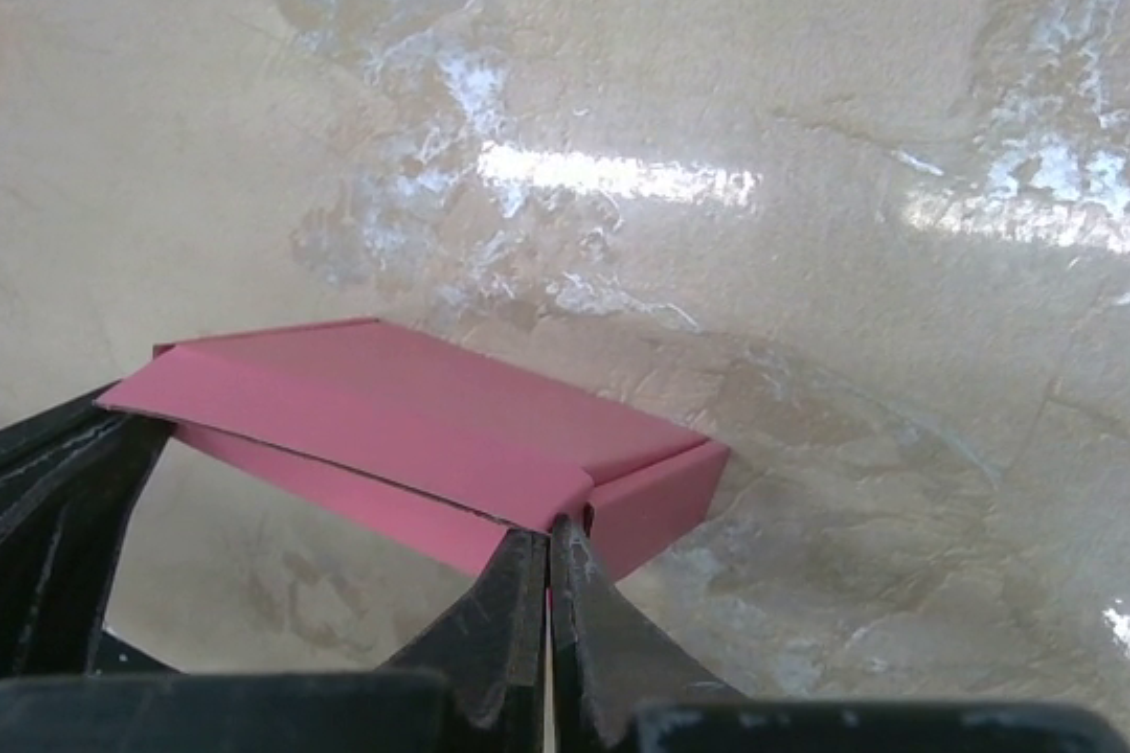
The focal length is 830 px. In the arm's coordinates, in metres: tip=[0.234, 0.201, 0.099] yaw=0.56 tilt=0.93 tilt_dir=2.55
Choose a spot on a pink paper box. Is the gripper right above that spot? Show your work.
Pink paper box: pixel (440, 446)
Spot straight below the gripper: (637, 511)
Gap right in the image: about -0.030 m
Gap up in the image: about 0.016 m
Image right, in the arm's axes = (cos(yaw), sin(yaw)) = (cos(0.56), sin(0.56)) = (0.847, 0.531)
Image up, in the arm's axes = (-sin(yaw), cos(yaw)) = (-0.531, 0.847)
Move = gap right * image right + gap up * image up = -0.030 * (0.847, 0.531) + 0.016 * (-0.531, 0.847) = (-0.034, -0.002) m
Target = tip + move = (0.234, 0.201) + (-0.034, -0.002) = (0.200, 0.199) m
Distance to move = sqrt((-0.034)^2 + (-0.002)^2) = 0.034 m
Lined up (within 0.02 m)? 0.034 >= 0.02, so no
